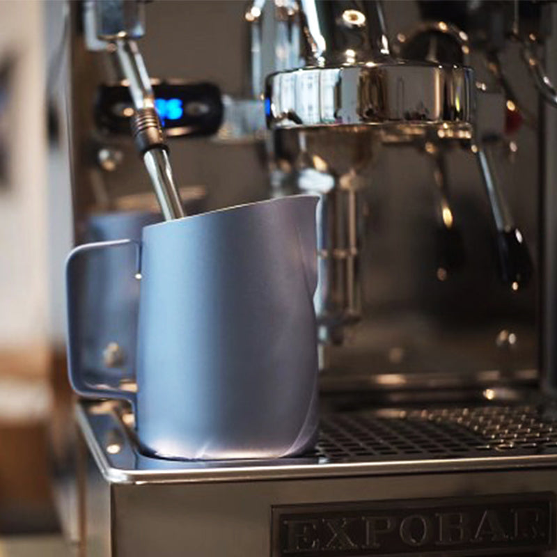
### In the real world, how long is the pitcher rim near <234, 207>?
7.5 centimetres

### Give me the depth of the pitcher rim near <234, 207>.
87.5 centimetres

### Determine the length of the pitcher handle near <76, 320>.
6.8 centimetres

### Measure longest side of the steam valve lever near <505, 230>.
7.0 centimetres

